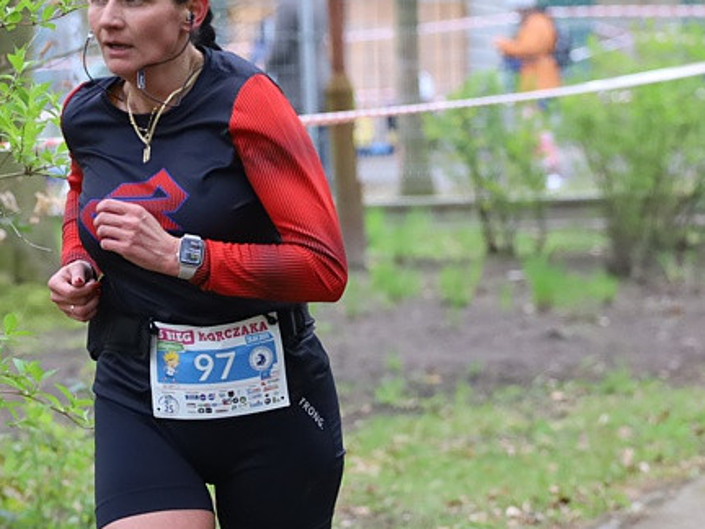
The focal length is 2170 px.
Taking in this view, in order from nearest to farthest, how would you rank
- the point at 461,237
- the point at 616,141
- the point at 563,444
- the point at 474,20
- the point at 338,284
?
1. the point at 338,284
2. the point at 563,444
3. the point at 616,141
4. the point at 461,237
5. the point at 474,20

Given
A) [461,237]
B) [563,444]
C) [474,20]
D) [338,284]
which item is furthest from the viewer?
[474,20]

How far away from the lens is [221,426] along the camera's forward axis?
13.3ft

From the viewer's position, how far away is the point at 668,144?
48.2 ft

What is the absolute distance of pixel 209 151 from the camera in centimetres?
411

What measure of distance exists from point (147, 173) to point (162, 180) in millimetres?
38

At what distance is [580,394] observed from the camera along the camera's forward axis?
11633mm

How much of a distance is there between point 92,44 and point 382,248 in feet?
38.9

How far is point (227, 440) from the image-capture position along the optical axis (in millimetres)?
4073

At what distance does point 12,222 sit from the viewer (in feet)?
18.2

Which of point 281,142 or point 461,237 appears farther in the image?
point 461,237

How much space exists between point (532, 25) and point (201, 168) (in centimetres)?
2044

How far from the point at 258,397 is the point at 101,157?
1.87ft

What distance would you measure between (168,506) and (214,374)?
260mm

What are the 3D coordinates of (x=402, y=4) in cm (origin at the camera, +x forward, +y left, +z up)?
(2120, -48, 253)

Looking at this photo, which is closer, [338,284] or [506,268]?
[338,284]

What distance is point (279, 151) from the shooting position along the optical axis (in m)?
4.10

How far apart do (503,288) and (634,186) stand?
1.15m

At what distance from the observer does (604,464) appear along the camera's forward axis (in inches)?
379

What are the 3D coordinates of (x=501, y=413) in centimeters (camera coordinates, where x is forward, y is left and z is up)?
(1097, -76, -76)

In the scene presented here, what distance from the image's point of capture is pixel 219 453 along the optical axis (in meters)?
4.08

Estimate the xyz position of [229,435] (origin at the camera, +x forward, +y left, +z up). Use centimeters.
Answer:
(407, 23, -32)
